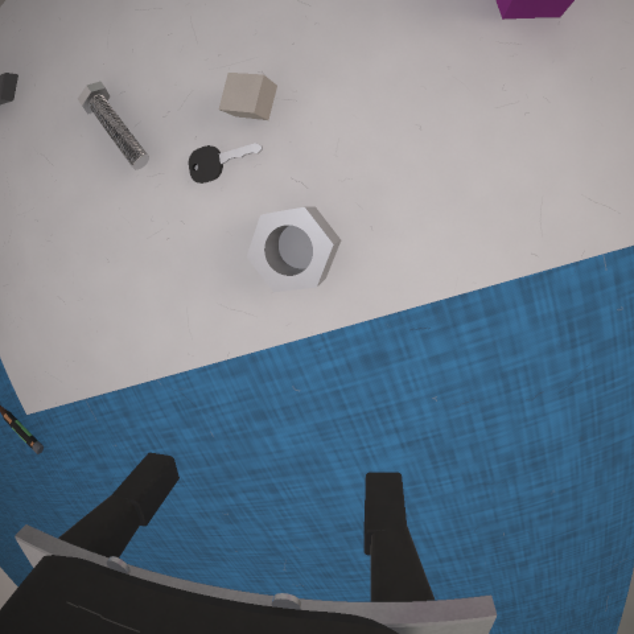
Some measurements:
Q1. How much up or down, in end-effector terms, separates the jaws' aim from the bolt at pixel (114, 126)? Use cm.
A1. Up: 14.0 centimetres

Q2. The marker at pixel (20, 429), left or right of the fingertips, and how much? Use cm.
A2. Left: 34.1 centimetres

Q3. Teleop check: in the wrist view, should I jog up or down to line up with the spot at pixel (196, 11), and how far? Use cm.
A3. Up: 21.0 centimetres

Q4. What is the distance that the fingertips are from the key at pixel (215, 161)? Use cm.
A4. 16.3 centimetres

